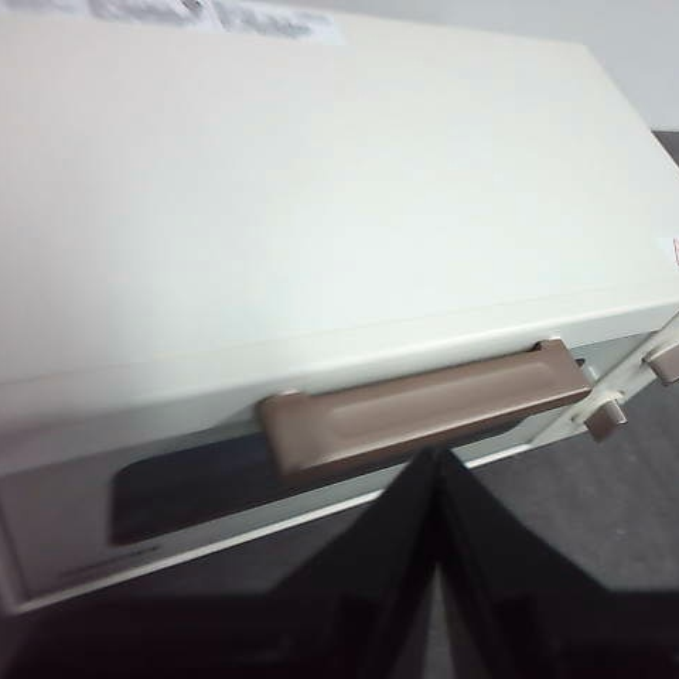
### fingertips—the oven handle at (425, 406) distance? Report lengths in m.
0.108 meters

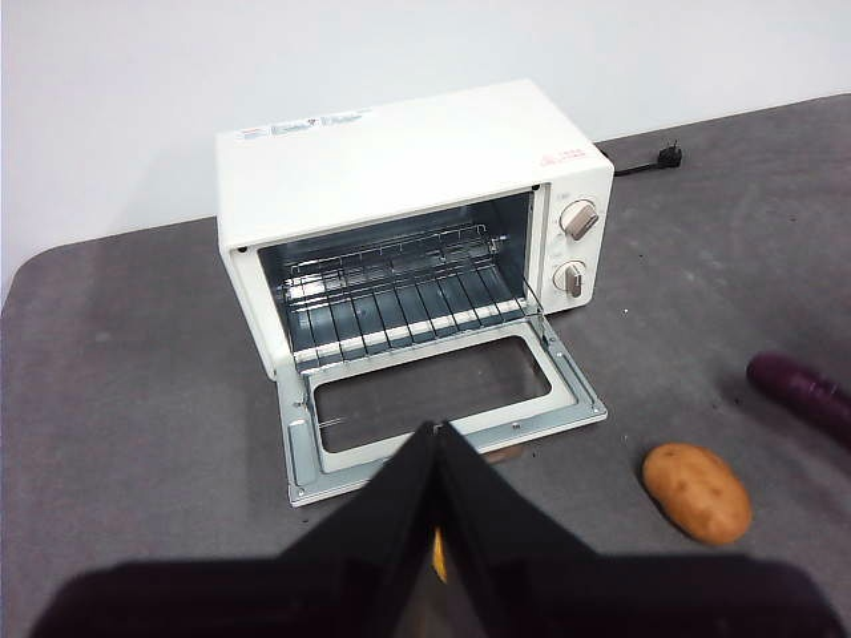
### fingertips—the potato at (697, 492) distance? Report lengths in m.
0.425 meters

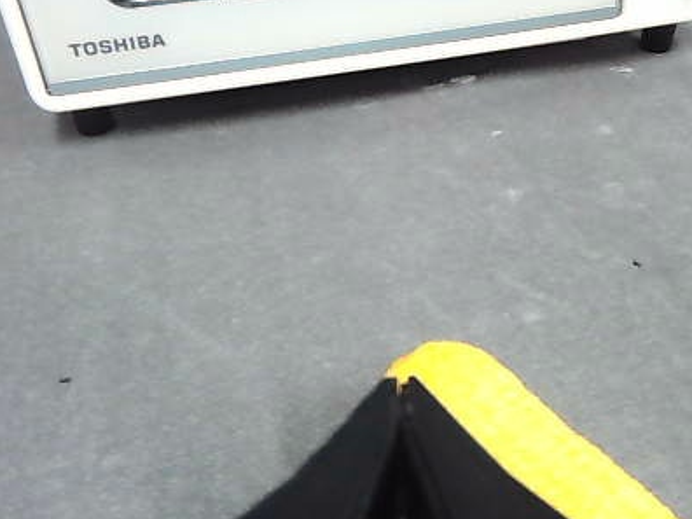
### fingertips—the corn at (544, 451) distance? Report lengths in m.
0.071 meters

